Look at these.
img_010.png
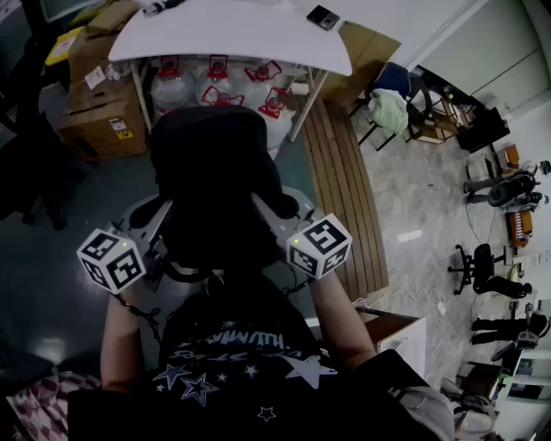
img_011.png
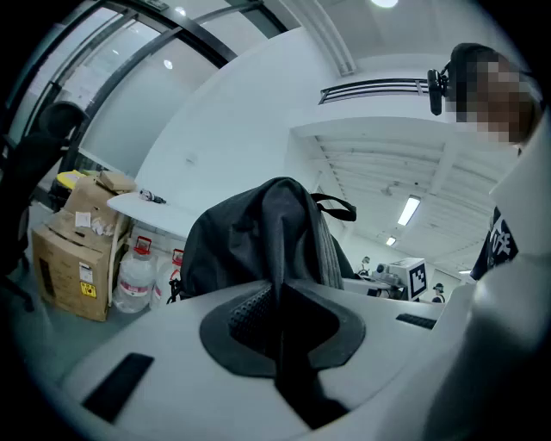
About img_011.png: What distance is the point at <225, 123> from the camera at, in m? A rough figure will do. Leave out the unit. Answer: 1.1
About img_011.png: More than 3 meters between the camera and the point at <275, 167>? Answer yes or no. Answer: No
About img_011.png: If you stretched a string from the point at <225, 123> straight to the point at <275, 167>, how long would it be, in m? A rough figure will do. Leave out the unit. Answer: 0.9
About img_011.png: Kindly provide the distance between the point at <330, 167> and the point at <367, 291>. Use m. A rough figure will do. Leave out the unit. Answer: 2.9
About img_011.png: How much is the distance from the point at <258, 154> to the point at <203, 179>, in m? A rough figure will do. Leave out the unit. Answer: 0.7
